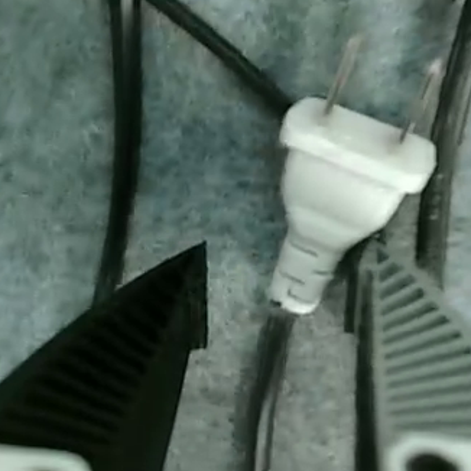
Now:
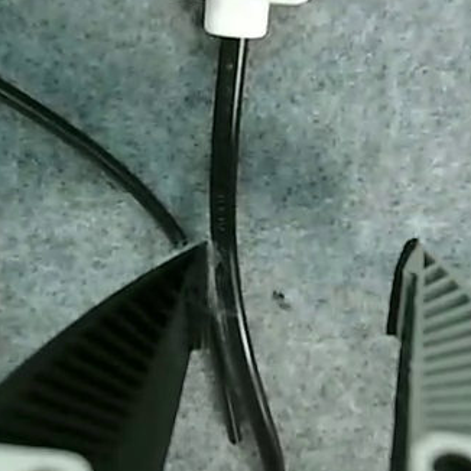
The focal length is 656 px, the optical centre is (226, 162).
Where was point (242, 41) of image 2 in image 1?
out of view
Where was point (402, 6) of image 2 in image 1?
out of view
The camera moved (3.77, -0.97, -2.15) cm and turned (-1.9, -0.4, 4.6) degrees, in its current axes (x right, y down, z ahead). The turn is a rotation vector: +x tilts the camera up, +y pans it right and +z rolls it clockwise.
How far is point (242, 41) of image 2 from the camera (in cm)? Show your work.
Same point in image 1: out of view, so can't triangulate
Depth by eye ~ 12.5 cm
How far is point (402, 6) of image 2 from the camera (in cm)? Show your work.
Same point in image 1: out of view, so can't triangulate
Depth by eye ~ 12.7 cm
